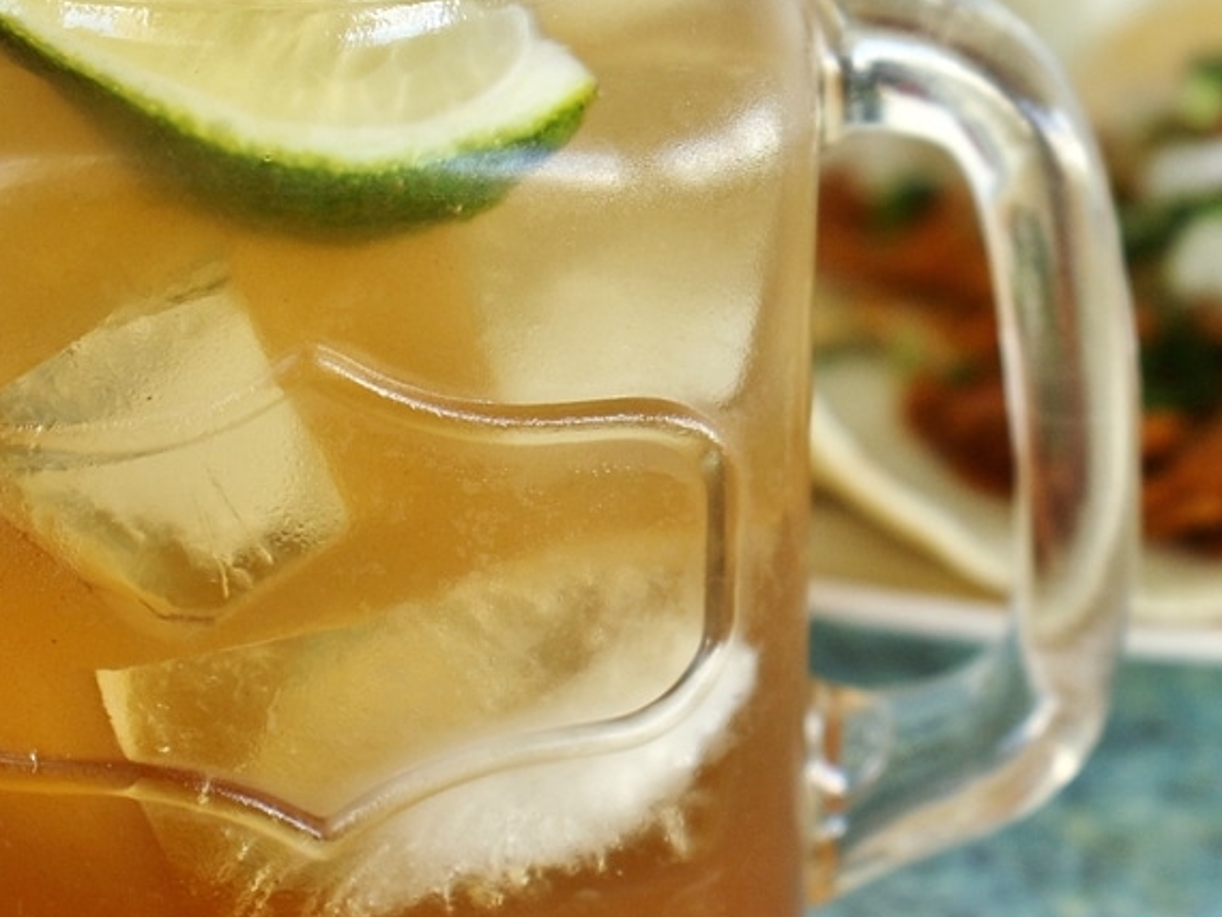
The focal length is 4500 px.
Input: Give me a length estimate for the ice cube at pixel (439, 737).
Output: 4.3 cm
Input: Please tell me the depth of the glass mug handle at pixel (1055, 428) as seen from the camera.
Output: 34.5 cm
